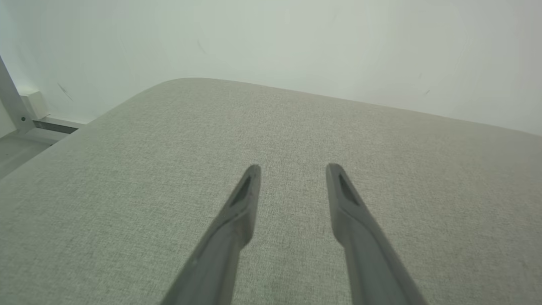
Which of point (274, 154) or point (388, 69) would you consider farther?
point (388, 69)

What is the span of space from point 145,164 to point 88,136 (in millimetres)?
110

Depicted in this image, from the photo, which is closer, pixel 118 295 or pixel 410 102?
pixel 118 295

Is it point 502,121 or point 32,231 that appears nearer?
point 32,231

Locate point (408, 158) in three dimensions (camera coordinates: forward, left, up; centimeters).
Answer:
(28.2, -16.7, -0.7)

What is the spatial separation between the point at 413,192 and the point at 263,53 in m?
0.495

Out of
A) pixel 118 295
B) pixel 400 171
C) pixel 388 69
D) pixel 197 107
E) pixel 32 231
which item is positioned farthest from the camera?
pixel 388 69

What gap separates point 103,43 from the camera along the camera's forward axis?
0.663 meters

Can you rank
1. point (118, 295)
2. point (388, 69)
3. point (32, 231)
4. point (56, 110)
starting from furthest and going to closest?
point (56, 110) → point (388, 69) → point (32, 231) → point (118, 295)

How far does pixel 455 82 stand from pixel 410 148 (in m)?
0.405

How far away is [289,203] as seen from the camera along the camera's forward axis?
21.9 cm

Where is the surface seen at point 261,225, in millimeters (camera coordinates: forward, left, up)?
(203, 8, -61)

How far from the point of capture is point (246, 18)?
0.574 meters

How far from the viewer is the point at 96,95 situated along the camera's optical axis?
751 millimetres

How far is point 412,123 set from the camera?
14.59 inches

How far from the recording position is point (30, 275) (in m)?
0.167

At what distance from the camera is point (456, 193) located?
23.6 cm

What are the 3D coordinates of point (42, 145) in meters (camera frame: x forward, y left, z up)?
(0.751, 0.686, 0.020)

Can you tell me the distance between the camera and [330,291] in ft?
0.540

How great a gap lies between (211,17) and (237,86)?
0.239m

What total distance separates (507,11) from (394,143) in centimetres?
46.9

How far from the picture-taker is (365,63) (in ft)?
1.889

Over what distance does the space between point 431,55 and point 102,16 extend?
801 millimetres
